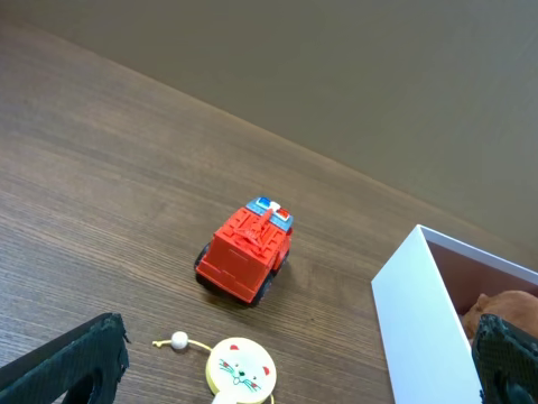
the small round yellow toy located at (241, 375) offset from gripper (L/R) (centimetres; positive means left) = 4.1
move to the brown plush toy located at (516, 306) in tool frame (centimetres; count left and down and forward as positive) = [-20.8, 17.1, 19.9]
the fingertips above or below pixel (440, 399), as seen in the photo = above
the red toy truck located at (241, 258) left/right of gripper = left
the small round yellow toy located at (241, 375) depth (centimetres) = 25.1
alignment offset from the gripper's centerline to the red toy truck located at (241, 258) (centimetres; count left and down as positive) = [4.4, 8.4]
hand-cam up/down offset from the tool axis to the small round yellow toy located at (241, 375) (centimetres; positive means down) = 14.6
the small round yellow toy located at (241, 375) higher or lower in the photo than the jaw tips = lower
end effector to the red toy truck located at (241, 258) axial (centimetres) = 15.3
